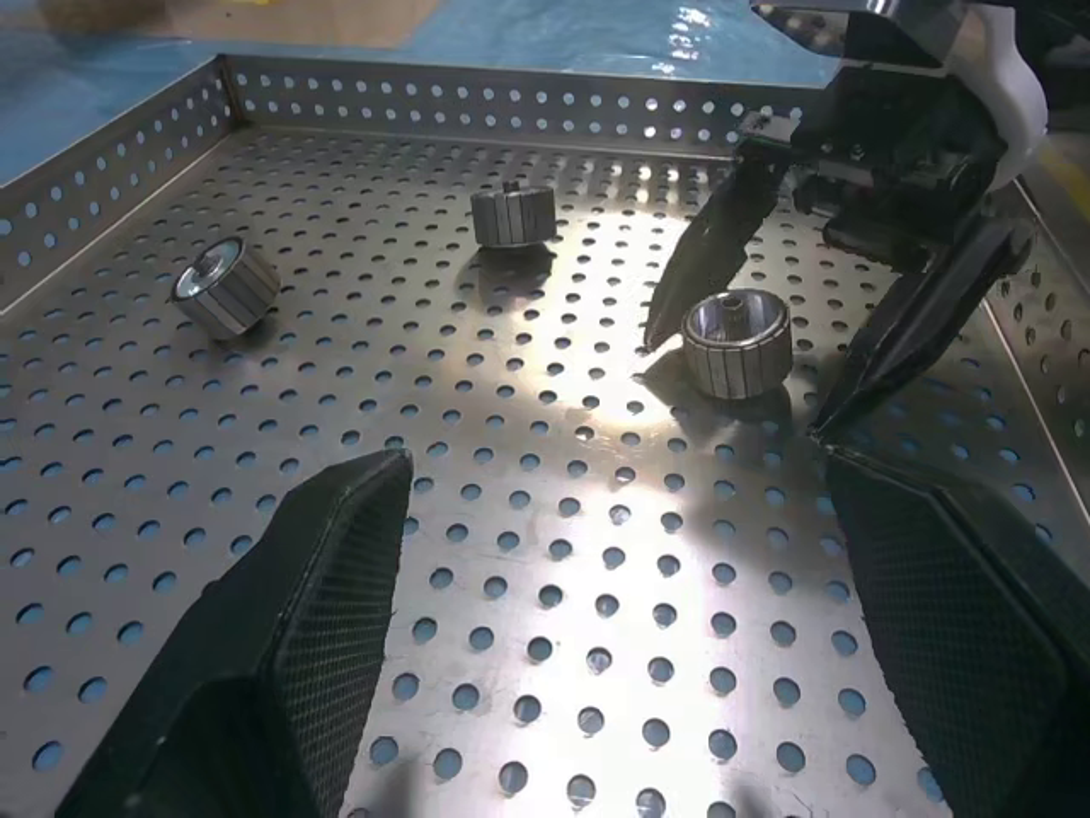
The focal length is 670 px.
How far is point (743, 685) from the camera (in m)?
0.16
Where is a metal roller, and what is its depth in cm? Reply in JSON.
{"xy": [736, 333], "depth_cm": 22.2}
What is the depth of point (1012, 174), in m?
0.19
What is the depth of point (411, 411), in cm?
22.9
